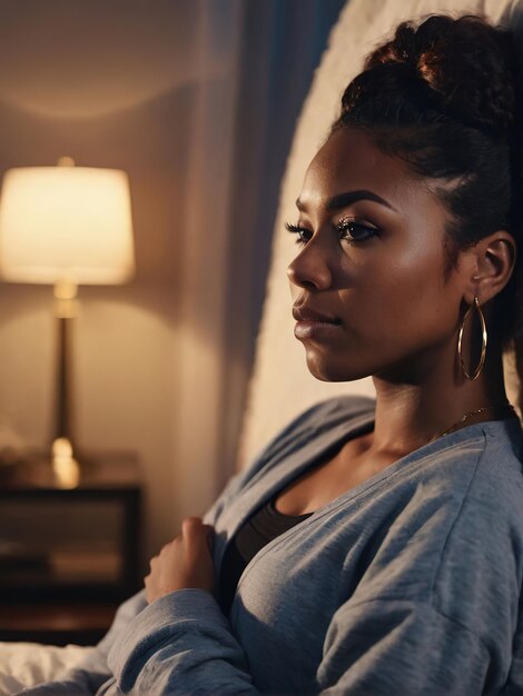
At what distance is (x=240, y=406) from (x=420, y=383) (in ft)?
5.61

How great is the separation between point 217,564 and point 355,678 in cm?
41

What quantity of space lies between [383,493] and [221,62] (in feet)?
6.73

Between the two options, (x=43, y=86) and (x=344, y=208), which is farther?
(x=43, y=86)

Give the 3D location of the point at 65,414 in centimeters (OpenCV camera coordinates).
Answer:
(-53, 18, 263)

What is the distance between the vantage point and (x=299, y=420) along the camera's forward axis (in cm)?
135

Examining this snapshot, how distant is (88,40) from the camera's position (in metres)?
2.78

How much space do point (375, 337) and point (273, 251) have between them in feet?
4.43

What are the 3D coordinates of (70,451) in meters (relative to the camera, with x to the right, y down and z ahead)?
(-0.52, 0.28, 2.65)

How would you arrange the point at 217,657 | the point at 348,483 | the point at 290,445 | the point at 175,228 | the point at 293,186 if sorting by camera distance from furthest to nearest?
the point at 175,228 > the point at 293,186 > the point at 290,445 > the point at 348,483 > the point at 217,657

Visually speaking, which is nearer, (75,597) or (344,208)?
(344,208)

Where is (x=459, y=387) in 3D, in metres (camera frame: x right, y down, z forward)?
(0.20, 0.04, 0.98)

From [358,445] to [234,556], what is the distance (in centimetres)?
20

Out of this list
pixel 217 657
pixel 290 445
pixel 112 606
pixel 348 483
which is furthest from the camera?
pixel 112 606

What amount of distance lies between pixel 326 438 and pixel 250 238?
55.2 inches

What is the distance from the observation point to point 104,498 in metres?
2.40

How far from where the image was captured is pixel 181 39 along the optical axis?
9.23 ft

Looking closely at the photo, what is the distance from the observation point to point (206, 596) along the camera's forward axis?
1.04m

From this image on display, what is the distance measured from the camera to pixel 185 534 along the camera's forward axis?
120 cm

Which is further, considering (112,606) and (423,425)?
(112,606)

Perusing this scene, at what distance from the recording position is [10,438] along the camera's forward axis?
9.41 ft

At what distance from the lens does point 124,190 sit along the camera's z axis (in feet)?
8.31

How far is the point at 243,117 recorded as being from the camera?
2.60 metres
